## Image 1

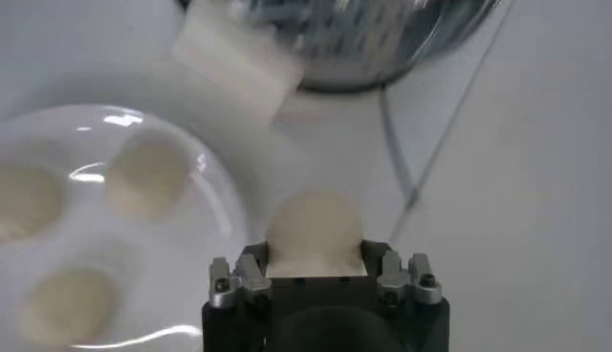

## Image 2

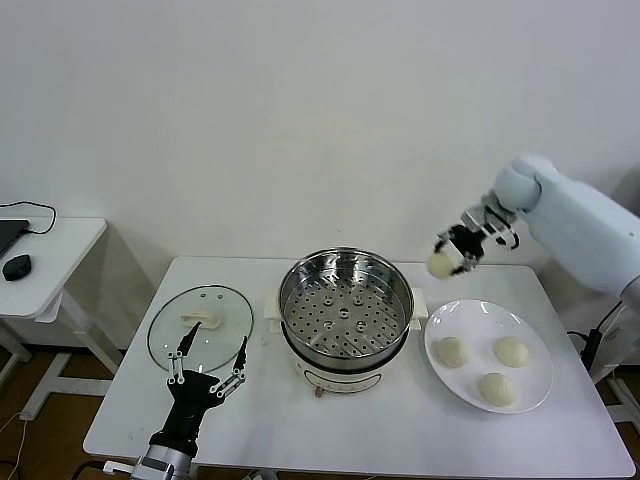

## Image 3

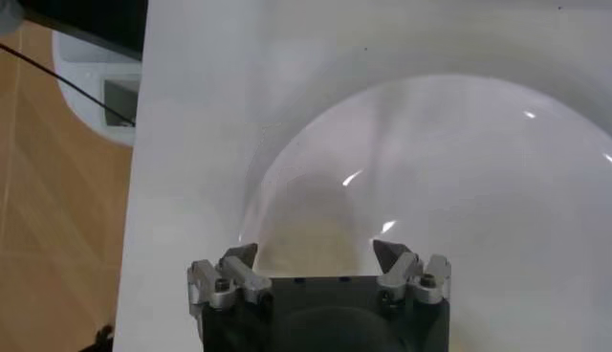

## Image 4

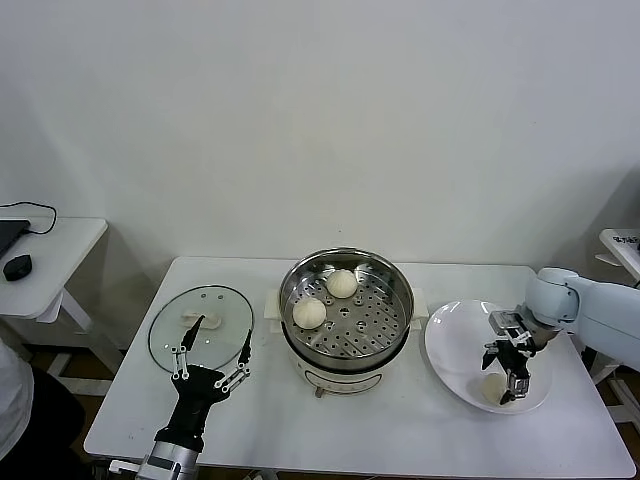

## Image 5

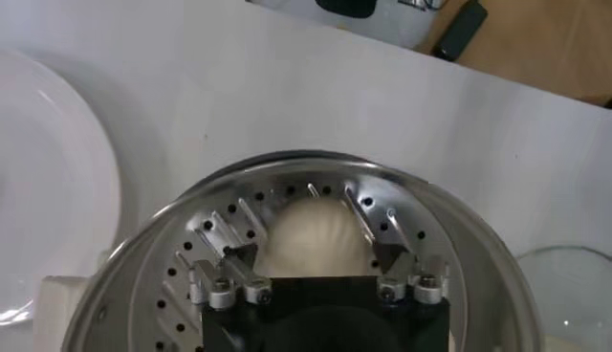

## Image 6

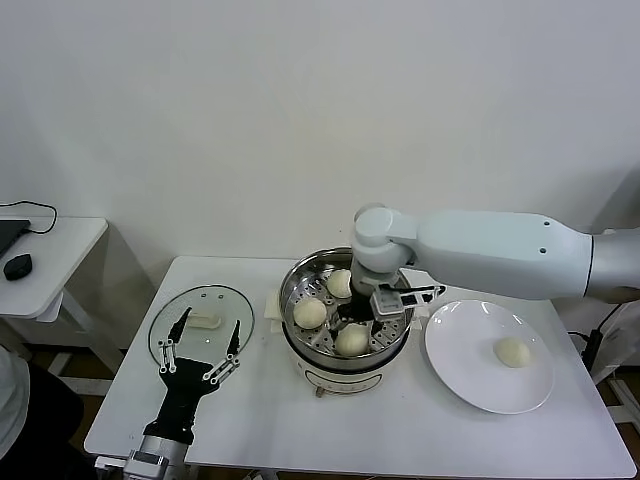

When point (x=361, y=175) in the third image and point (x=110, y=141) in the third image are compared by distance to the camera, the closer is point (x=361, y=175) in the third image.
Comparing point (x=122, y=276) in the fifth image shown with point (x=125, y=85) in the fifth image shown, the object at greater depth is point (x=125, y=85) in the fifth image shown.
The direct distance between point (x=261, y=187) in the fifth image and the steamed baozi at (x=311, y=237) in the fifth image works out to 5.1 cm.
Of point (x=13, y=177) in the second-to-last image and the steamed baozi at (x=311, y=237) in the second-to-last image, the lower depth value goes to the steamed baozi at (x=311, y=237) in the second-to-last image.
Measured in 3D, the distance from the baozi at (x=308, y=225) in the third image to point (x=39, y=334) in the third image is 141.9 cm.
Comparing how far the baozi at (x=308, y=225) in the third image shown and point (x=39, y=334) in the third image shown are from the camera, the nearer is the baozi at (x=308, y=225) in the third image shown.
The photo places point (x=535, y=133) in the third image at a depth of 24.0 cm.
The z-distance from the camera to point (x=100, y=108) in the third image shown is 86.4 cm.
